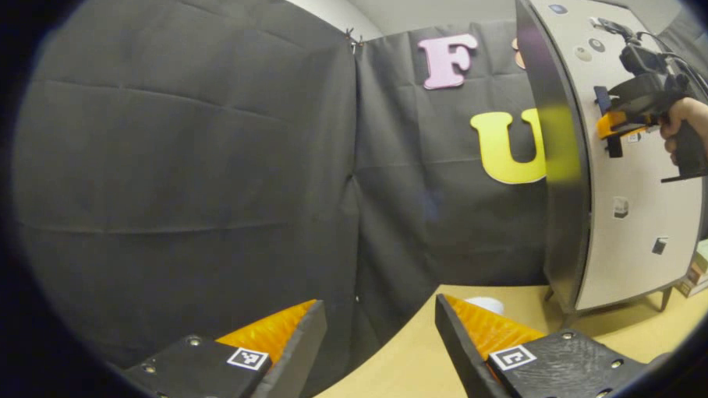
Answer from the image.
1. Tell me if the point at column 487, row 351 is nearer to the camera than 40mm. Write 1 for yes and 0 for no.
0
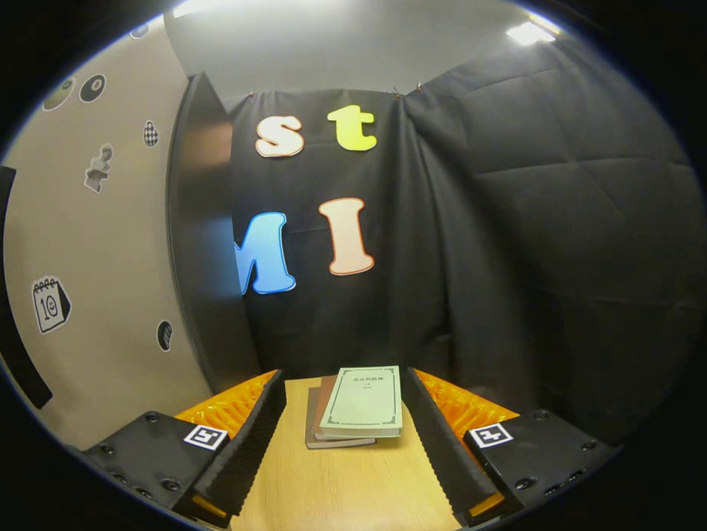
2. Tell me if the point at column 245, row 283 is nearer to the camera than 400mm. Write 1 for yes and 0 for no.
0
